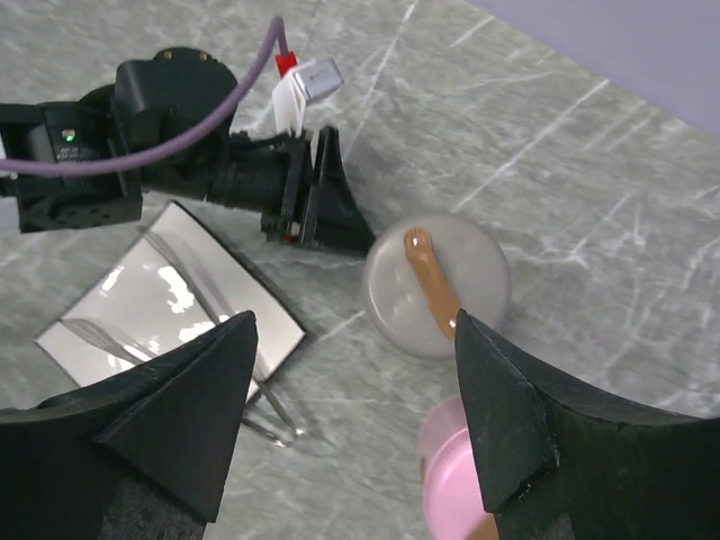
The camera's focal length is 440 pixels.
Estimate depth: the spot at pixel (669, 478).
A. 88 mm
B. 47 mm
B. 47 mm
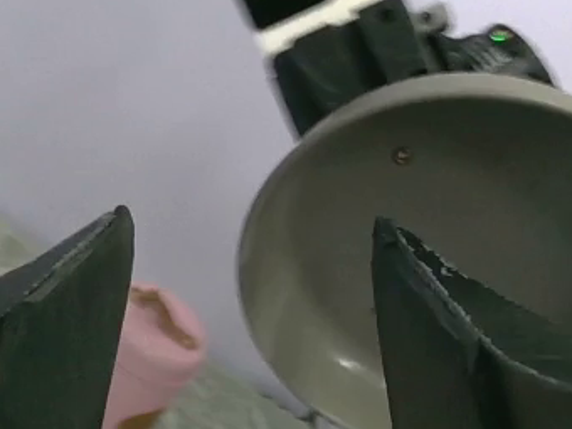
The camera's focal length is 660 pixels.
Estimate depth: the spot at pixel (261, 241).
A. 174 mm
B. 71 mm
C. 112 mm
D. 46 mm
A. 174 mm
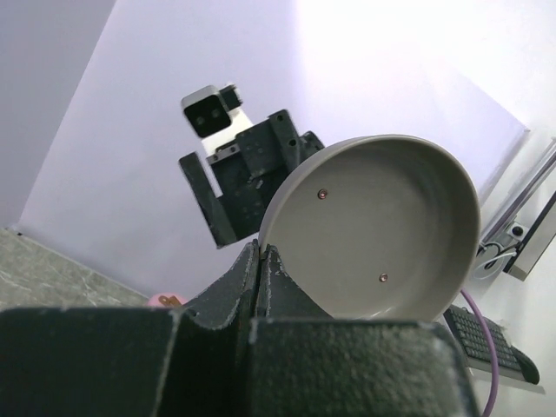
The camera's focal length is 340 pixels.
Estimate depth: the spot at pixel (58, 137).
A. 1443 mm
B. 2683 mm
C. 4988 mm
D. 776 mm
D. 776 mm
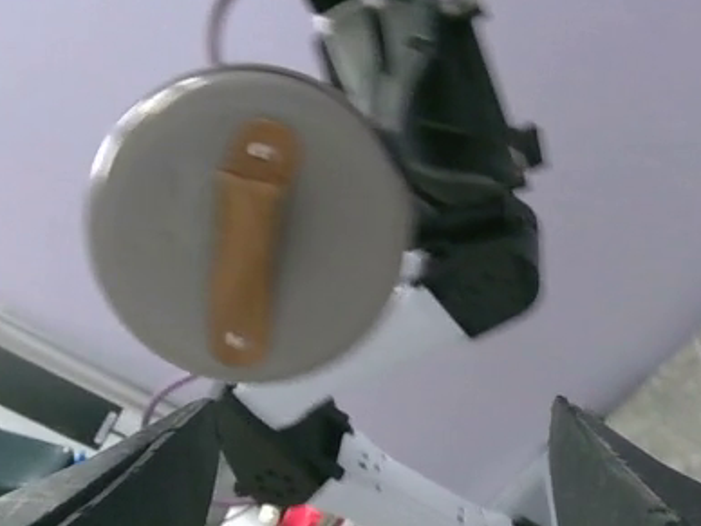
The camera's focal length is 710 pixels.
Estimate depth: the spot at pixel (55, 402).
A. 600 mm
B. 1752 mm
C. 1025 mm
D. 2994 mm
C. 1025 mm
